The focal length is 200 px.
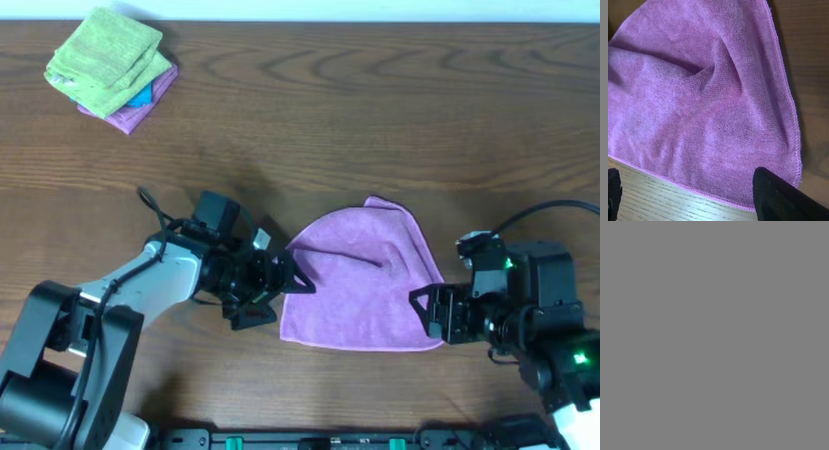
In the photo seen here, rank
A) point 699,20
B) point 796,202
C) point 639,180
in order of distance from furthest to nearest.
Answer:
point 639,180 → point 699,20 → point 796,202

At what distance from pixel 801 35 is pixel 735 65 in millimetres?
72

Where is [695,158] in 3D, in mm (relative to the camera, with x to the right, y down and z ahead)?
(-28, 56, 233)

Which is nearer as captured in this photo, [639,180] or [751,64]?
[751,64]

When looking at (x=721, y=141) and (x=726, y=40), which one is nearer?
(x=726, y=40)

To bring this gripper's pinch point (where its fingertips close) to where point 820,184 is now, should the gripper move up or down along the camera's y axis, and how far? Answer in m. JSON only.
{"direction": "down", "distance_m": 0.035}

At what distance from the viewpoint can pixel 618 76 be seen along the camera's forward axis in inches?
9.35

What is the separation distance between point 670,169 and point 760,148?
0.11m

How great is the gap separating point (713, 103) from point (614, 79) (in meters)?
0.13

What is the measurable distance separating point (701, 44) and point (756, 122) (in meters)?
0.11

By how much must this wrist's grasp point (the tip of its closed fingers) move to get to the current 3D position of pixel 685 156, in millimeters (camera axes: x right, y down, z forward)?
(-23, 21, 141)

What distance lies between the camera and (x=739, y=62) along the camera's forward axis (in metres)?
0.20

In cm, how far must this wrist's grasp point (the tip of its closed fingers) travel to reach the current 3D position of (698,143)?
13.9

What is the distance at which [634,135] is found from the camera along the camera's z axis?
244mm

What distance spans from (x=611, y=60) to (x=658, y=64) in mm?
69

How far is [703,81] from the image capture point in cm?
21.2

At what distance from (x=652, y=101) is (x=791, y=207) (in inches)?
7.81

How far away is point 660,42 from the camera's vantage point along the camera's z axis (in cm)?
24.7

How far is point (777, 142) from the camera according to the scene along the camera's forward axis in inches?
8.34

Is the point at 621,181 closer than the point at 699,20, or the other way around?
the point at 699,20

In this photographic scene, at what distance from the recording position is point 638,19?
0.799ft

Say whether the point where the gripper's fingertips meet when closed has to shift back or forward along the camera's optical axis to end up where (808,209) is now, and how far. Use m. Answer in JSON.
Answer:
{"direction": "back", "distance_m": 0.028}

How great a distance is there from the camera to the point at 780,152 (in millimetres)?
211

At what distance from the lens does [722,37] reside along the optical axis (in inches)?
7.99

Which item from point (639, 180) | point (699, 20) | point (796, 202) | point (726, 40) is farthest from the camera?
point (639, 180)

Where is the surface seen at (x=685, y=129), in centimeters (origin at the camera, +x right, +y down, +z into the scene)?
(-4.0, 2.3, 23.7)

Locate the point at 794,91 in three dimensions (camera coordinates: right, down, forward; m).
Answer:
(0.074, -0.019, 0.214)
